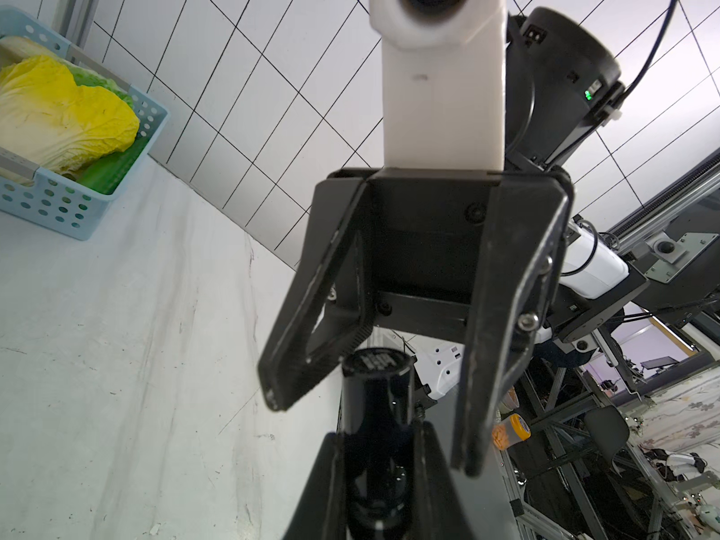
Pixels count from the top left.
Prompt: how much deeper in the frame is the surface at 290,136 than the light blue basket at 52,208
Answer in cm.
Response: 26.2cm.

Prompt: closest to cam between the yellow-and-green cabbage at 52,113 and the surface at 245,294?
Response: The yellow-and-green cabbage at 52,113.

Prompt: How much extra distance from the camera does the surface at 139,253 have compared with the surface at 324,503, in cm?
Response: 35.7cm.

